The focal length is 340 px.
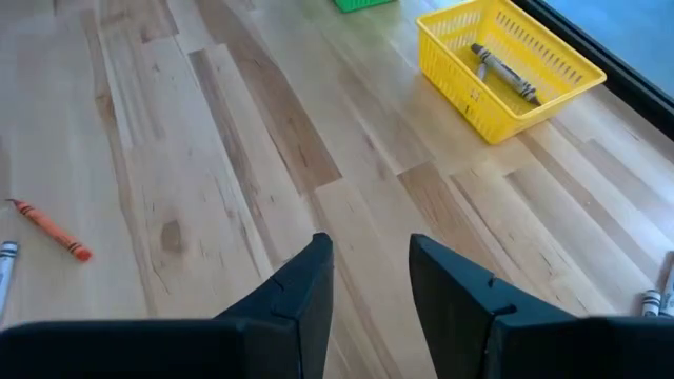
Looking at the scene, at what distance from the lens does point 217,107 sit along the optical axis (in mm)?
353

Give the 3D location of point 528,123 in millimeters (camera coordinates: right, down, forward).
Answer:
(171, -61, 315)

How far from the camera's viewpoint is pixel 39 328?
0.034 meters

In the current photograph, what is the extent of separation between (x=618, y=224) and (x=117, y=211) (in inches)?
17.10

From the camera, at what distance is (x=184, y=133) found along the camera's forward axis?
335 mm

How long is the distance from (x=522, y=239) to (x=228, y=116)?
299mm

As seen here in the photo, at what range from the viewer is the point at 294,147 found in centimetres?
32.9

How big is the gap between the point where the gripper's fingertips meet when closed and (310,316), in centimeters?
4.7

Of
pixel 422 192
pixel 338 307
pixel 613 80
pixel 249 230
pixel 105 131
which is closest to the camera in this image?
pixel 338 307

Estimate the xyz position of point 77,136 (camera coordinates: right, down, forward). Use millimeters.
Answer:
(-260, -52, 330)

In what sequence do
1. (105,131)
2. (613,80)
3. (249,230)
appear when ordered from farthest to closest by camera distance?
(613,80)
(105,131)
(249,230)

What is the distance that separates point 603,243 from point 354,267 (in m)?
0.212

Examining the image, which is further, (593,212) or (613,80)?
(613,80)

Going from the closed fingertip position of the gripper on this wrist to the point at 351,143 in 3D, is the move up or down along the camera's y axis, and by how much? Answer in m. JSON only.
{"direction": "up", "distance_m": 0.063}

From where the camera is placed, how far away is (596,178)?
32.0cm

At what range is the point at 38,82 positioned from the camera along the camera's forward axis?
364 millimetres

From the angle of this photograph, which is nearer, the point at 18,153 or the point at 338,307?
the point at 338,307

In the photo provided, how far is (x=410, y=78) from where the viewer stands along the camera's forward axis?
0.381m

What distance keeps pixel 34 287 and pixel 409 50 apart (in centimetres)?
42.2

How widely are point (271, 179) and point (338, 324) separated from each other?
0.139 metres

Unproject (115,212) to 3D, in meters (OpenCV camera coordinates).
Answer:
(-0.196, 0.019, 0.290)

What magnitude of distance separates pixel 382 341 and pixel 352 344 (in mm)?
22

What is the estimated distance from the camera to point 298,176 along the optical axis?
0.313 m

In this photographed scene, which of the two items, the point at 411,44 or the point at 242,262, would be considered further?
the point at 411,44

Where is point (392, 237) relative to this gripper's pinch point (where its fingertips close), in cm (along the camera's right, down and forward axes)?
(3.0, 2.1, 17.6)

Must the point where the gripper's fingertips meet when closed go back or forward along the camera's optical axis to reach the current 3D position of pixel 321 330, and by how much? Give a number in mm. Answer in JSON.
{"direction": "back", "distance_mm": 30}

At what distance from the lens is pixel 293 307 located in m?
0.061
